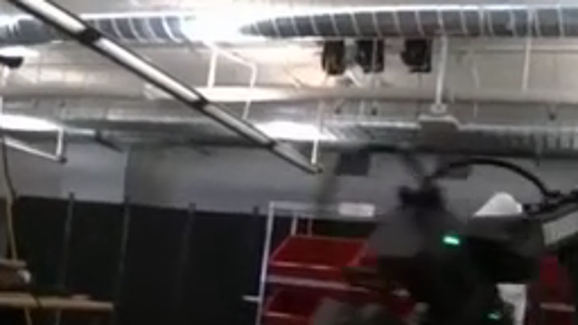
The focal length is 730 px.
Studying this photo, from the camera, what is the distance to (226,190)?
16.730 feet

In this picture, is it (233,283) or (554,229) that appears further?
(233,283)

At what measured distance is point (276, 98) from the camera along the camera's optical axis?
4795 mm

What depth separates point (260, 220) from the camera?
456.3cm

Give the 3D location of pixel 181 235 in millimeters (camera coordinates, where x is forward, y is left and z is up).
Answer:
(4587, 657, -464)

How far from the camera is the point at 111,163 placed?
5256mm

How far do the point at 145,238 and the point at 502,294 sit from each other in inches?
165.45

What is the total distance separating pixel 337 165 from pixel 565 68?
159.8 centimetres

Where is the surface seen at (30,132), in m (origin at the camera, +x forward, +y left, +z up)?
(5.361, 1.811, 0.198)

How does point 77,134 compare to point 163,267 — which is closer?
point 163,267

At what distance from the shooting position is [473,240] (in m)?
0.560

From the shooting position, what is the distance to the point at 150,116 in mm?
5115

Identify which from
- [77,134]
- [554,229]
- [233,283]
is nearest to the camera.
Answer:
[554,229]

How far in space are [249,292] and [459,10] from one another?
202.3 centimetres

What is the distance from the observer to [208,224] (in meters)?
4.591

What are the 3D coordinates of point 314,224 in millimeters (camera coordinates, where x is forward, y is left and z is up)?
(4884, -180, -422)

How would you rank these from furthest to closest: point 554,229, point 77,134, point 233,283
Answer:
point 77,134 → point 233,283 → point 554,229

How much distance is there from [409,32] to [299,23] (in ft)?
1.830

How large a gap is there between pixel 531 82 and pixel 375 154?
45.09 inches

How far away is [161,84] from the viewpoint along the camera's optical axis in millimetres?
4647

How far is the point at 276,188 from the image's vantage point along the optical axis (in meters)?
5.038

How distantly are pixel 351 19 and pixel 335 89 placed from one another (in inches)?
42.62
